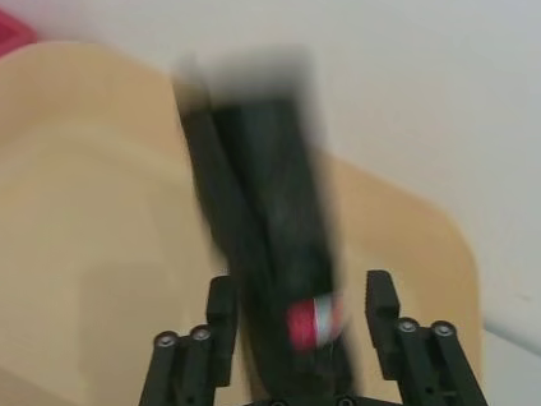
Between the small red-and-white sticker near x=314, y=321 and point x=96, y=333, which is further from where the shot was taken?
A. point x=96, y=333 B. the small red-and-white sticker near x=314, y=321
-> A
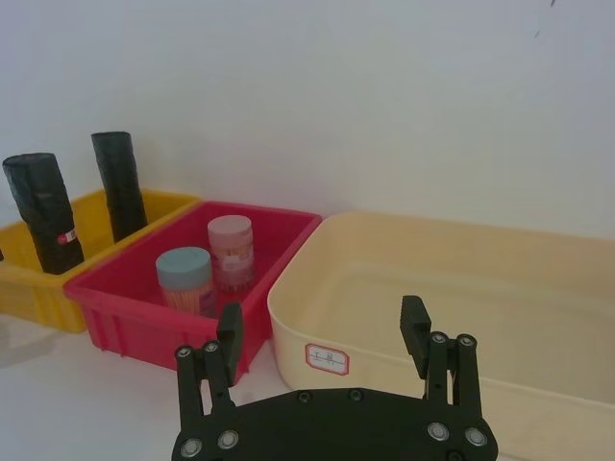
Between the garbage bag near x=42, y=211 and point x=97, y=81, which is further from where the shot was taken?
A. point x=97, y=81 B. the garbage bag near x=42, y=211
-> A
